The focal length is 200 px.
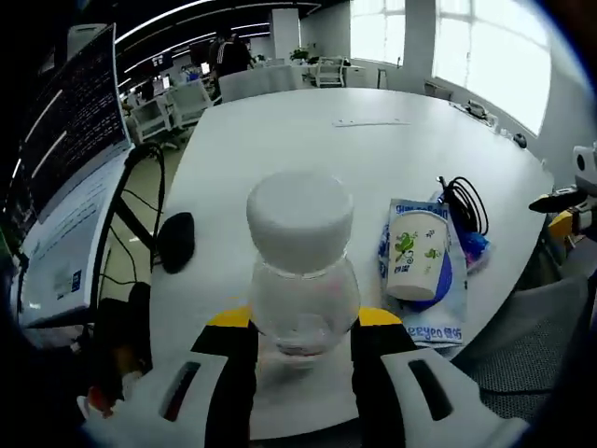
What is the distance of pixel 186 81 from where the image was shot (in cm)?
223.4

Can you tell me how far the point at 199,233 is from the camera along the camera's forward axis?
0.886 ft

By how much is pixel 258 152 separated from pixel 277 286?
0.405 metres

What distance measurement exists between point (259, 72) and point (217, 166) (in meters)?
0.843

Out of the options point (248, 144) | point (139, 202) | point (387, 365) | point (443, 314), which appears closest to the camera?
point (387, 365)

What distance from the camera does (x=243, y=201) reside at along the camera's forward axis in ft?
1.024

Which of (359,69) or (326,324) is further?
(359,69)

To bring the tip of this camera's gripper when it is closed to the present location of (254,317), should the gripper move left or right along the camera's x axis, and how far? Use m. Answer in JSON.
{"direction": "left", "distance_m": 0.021}

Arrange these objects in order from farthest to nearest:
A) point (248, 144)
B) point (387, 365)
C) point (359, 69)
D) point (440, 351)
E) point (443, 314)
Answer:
point (359, 69) → point (248, 144) → point (443, 314) → point (440, 351) → point (387, 365)

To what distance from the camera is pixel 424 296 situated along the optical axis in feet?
0.517

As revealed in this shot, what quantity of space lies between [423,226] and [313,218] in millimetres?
169

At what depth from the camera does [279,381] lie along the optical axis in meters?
0.145

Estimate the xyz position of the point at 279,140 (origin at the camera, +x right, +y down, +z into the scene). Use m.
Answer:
(-0.063, -0.202, 0.455)

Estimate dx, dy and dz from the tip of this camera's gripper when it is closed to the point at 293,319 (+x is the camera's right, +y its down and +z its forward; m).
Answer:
(-0.002, -0.010, -0.049)

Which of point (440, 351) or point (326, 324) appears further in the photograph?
point (440, 351)

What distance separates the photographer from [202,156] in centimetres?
43.6

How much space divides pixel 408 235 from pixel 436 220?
0.123 feet

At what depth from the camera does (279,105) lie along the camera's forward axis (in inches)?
27.27

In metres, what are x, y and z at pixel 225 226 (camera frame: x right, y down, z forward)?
(-0.119, 0.006, 0.278)

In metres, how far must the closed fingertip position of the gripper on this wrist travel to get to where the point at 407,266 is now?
0.103

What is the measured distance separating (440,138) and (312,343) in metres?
0.694

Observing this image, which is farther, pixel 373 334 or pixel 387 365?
pixel 373 334

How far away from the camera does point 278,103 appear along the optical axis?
0.713 metres

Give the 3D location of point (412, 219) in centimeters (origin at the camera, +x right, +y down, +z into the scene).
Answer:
(11.0, -0.3, 18.1)

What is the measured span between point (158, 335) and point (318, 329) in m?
0.229

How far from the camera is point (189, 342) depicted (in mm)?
166

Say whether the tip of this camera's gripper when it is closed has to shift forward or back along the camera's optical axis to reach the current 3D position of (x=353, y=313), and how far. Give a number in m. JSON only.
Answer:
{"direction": "back", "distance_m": 0.040}
